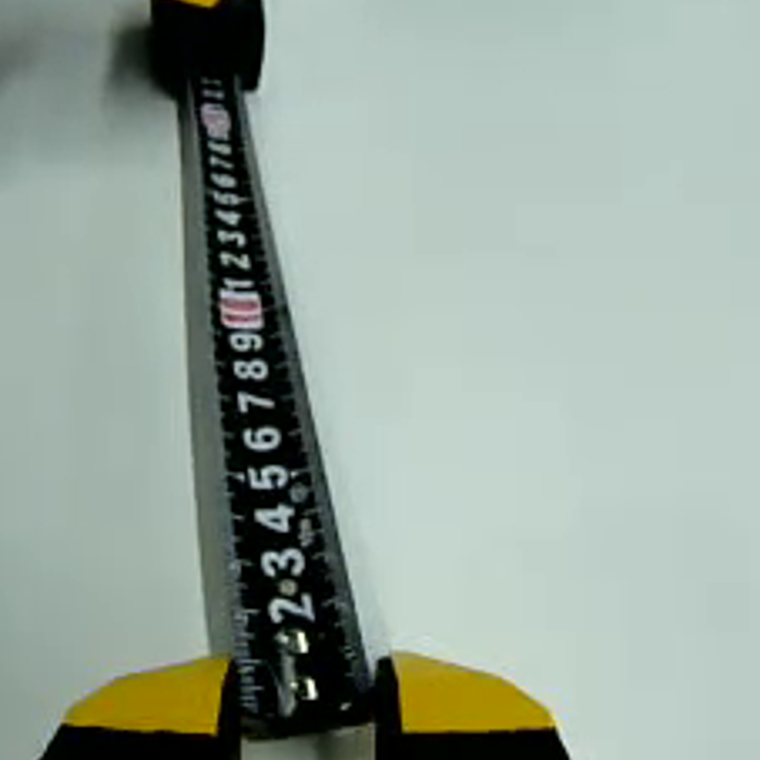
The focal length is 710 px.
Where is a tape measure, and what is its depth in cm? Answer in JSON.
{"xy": [296, 657], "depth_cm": 11.0}
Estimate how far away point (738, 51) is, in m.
0.337
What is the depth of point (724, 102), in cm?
29.3
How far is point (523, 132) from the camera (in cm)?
26.5
